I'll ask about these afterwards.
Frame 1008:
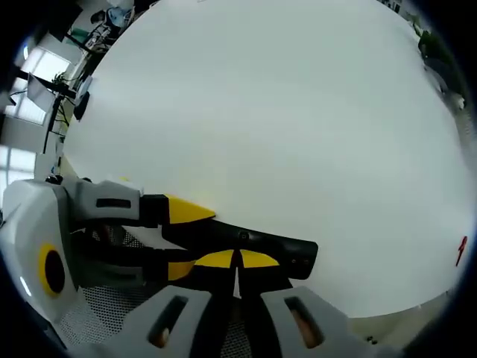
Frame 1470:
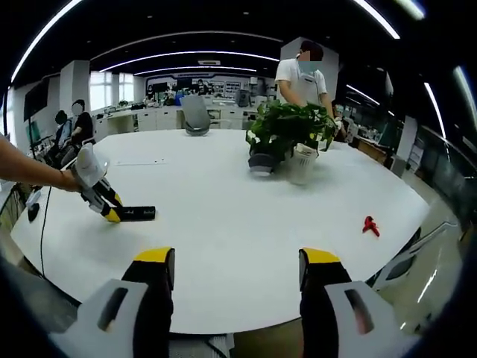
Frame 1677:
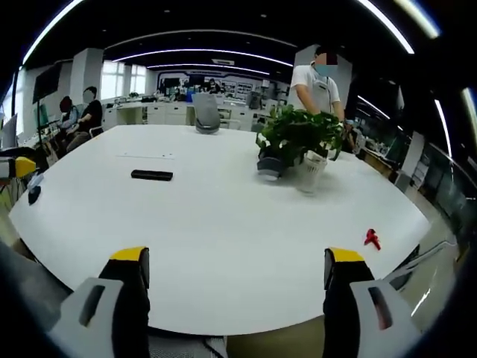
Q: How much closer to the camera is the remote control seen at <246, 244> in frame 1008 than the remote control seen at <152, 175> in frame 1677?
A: 33.1 cm.
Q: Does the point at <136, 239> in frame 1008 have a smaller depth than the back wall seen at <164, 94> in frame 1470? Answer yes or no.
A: Yes.
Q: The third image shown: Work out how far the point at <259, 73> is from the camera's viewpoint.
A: Around 435.6 cm.
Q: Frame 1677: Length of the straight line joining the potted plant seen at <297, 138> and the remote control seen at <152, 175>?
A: Around 51.4 cm.
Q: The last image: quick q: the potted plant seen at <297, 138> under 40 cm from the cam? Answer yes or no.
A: No.
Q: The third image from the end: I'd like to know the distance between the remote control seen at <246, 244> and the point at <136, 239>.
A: Around 14.5 cm.
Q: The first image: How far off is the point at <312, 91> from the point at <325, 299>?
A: Around 22.5 cm.
